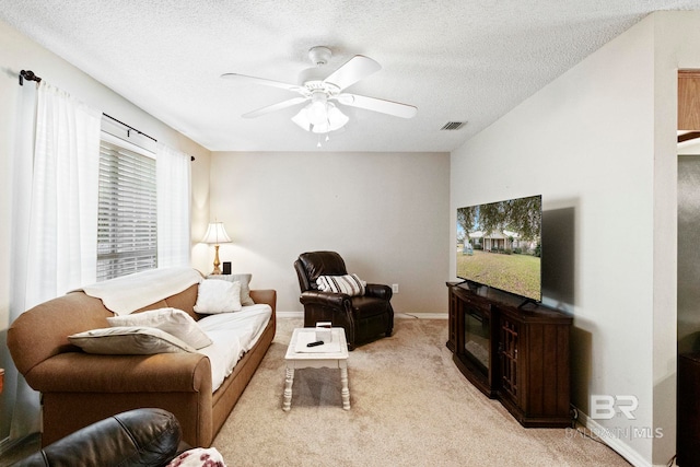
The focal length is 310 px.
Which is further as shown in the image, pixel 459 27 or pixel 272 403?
pixel 272 403

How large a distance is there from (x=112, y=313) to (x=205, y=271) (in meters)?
2.44

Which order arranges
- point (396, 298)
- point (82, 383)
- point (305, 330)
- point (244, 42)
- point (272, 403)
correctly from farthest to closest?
point (396, 298) > point (305, 330) > point (272, 403) > point (244, 42) > point (82, 383)

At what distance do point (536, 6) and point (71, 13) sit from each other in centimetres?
250

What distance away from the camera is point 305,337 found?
262 centimetres

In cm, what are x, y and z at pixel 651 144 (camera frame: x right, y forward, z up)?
(161, 167, 47)

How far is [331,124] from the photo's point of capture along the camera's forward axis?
8.18 feet

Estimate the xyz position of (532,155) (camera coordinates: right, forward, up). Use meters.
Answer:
(1.60, 2.74, 0.68)

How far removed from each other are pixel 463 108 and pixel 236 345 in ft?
9.51

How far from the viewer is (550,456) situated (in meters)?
1.78

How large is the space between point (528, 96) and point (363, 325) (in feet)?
9.07

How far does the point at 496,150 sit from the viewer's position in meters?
3.38

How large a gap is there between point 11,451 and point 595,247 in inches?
147

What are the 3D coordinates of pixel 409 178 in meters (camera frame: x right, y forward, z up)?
(0.90, 4.70, 0.82)

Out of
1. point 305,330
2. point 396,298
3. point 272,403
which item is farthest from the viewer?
point 396,298

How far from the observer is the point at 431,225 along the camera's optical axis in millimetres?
4699

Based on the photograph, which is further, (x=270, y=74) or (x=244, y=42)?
(x=270, y=74)

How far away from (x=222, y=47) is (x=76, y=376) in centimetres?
203

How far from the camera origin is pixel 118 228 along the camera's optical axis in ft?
9.40

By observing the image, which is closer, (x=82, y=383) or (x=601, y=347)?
(x=82, y=383)

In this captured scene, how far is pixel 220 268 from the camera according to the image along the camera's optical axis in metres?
4.66

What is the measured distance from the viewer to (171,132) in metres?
3.62

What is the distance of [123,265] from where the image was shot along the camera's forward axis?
294 cm
